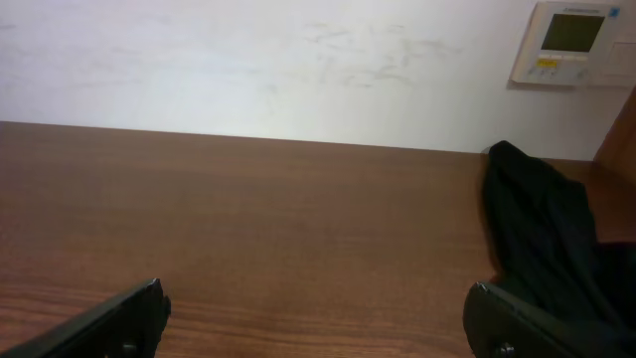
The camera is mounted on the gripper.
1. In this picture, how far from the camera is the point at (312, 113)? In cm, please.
60.1cm
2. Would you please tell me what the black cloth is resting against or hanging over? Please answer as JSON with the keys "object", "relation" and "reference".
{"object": "black cloth", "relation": "on", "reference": "brown wooden surface"}
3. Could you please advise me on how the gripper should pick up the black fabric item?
Please pinch a fold of the fabric gently and lift it slowly so that it doesn't snag.
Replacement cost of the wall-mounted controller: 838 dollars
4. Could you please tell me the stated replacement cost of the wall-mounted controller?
The stated replacement cost is 838 dollars.
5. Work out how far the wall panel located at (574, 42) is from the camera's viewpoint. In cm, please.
52.5cm
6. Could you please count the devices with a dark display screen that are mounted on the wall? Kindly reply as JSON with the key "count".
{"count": 1}
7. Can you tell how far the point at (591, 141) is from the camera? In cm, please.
61.5cm
